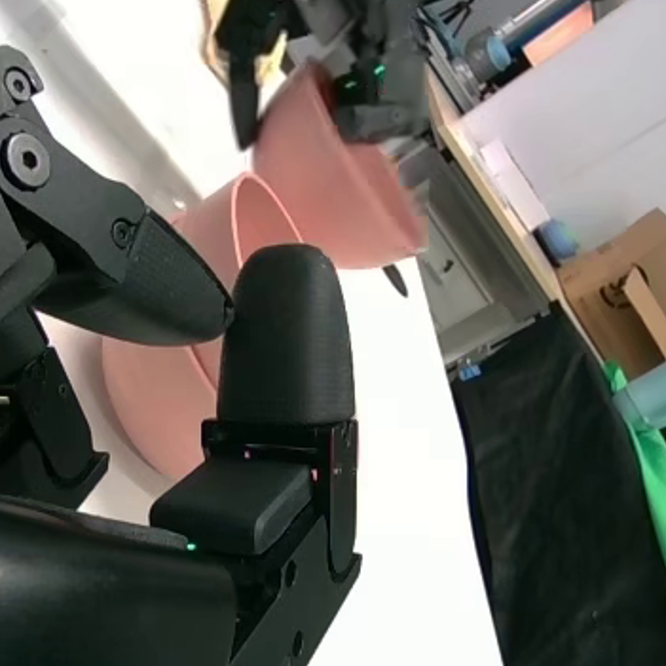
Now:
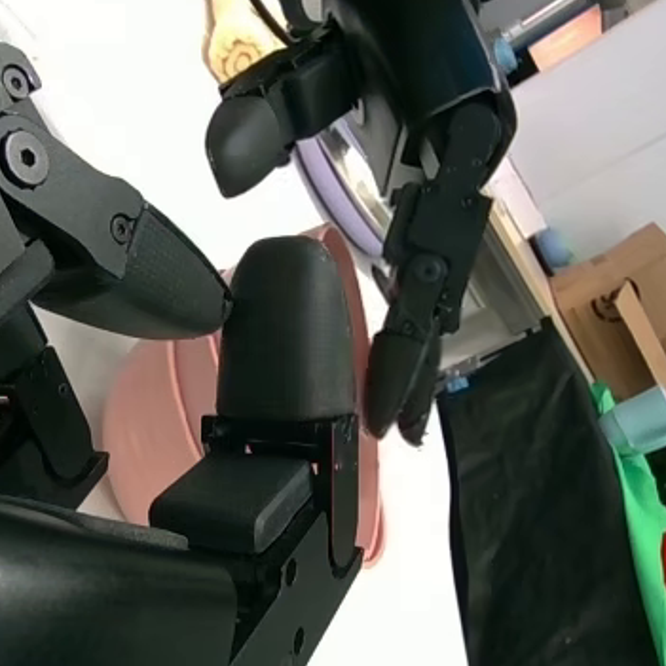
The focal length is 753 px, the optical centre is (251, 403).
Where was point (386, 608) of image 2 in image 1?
[408, 571]
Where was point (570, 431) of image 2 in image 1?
[584, 410]
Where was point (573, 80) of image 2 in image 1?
[566, 72]
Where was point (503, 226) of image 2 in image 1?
[507, 220]
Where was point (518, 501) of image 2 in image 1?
[537, 482]
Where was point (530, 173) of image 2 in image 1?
[530, 167]
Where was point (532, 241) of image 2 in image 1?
[536, 234]
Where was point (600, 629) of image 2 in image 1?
[626, 601]
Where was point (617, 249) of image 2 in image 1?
[622, 236]
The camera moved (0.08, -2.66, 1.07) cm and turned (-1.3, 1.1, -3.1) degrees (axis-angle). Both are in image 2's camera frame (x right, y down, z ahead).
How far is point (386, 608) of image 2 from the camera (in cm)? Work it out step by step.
Same point in image 1: (408, 571)
Lens distortion: small
Corrected for the turn = (408, 571) rotated by (1.3, -1.1, 3.1) degrees = (383, 560)
Disparity in y = 560 - 608 = -48 px
Pixels from centre = 560 - 403 = 157 px
Depth = (focal length * move down - pixels from centre * move ahead) / disparity = (753 * (-2.66) - 157 * 1.07) / (-48) = (-2002.98 - 167.99) / (-48) = -2170.97 / (-48) = 45.2 cm
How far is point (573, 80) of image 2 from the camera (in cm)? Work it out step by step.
Same point in image 1: (566, 72)
Lens distortion: small
Corrected for the turn = (566, 72) rotated by (1.3, -1.1, 3.1) degrees = (570, 71)
Disparity in y = 71 - 80 = -9 px, too small to triangulate
Depth by eye: about 200.1 cm
